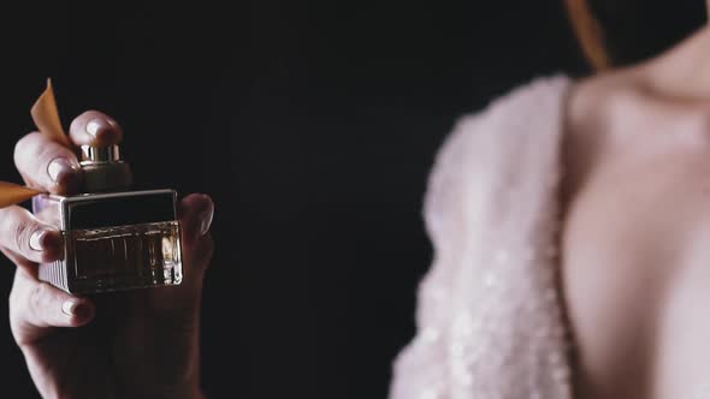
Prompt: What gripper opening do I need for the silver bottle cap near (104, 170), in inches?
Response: roughly 0.9 inches

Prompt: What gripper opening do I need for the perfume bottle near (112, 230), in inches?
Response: roughly 2.8 inches

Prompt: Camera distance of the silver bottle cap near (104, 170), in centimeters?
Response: 55.5 centimeters.

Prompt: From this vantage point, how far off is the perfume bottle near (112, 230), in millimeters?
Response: Its depth is about 548 millimeters.

